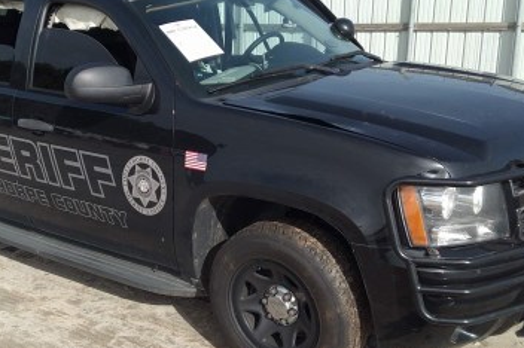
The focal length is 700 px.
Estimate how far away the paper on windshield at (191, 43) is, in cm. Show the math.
Edge pixels: (159, 27), (223, 52)
True size ≈ 35.8 cm
Apparent size = √((223 − 159)² + (52 − 27)²) = 69 px
Distance = focal length × true size / apparent size = 700 × 35.8 / 69 = 363.2 cm
